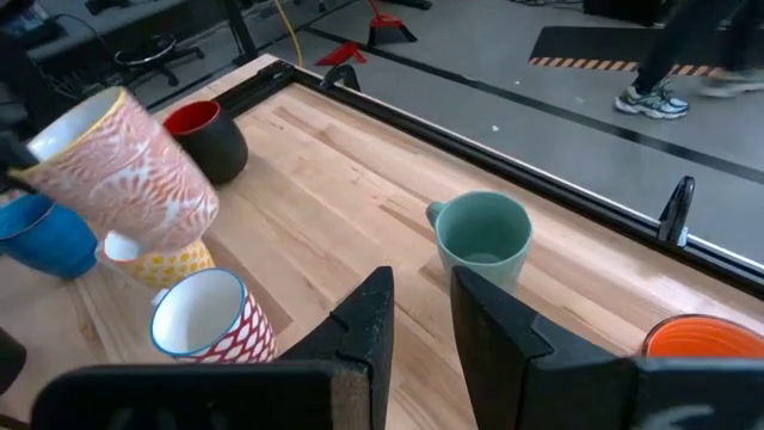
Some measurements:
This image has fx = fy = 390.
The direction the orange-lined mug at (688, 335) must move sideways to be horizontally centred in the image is left.
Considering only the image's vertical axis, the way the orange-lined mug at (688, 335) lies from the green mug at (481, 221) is down.
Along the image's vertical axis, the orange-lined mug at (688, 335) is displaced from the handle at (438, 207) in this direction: down.
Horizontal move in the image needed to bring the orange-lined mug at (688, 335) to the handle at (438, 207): left.
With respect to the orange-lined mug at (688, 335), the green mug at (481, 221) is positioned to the left in the frame.
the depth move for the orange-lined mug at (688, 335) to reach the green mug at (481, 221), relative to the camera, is farther
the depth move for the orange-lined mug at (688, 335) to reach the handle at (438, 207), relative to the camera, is farther
